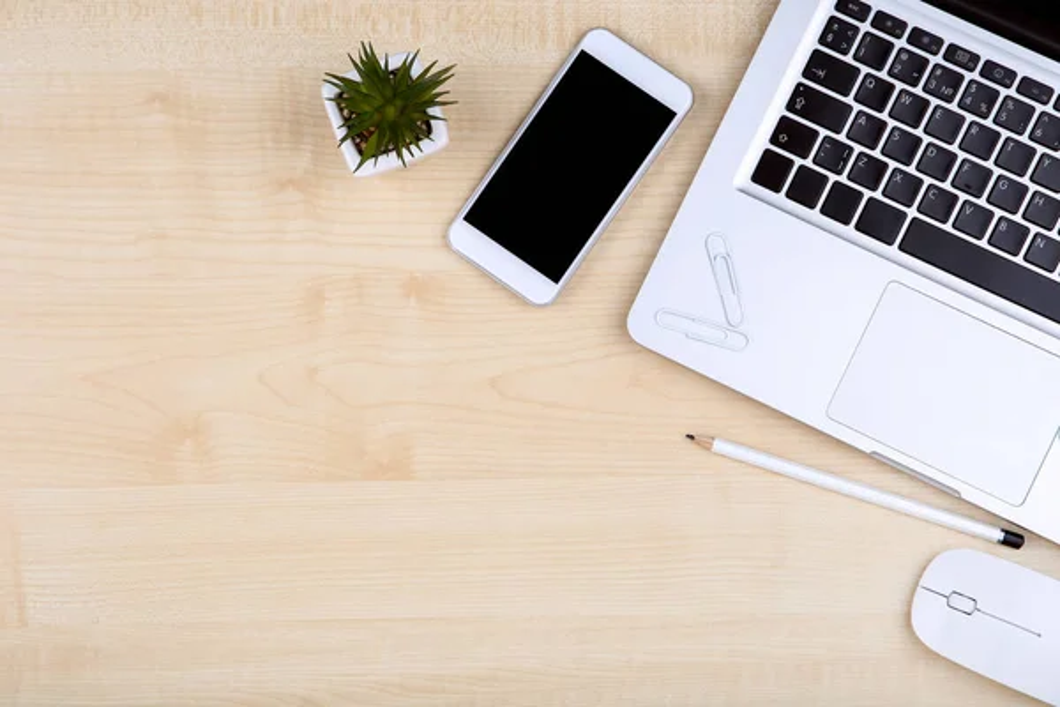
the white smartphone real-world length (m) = 0.137
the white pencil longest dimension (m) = 0.180
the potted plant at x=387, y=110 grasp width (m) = 0.067
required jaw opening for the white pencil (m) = 0.007
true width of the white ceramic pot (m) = 0.063
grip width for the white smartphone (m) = 0.064
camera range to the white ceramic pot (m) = 0.827
